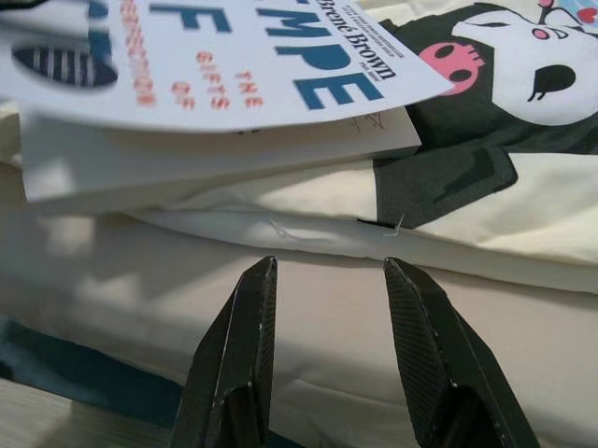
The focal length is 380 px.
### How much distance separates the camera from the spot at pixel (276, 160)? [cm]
17.8

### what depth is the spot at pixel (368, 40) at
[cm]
20.6

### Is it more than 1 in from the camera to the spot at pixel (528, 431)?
yep

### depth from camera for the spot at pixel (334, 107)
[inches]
6.3

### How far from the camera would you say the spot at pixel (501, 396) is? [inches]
2.6

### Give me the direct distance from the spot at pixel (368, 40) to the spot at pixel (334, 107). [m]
0.070

